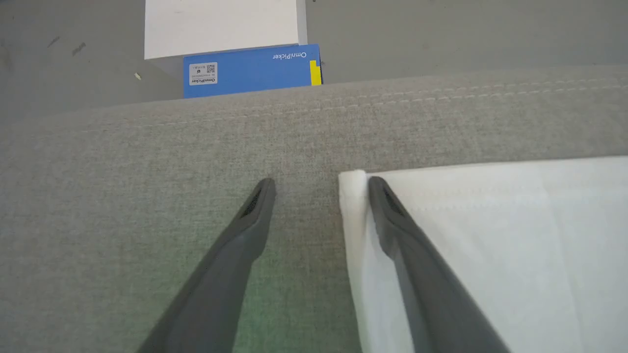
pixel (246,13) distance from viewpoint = 33cm.
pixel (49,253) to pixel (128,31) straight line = 59cm.
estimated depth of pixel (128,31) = 51cm.
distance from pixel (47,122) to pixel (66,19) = 67cm.
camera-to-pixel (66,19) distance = 53cm.
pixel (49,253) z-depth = 12cm.
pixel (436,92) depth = 12cm.
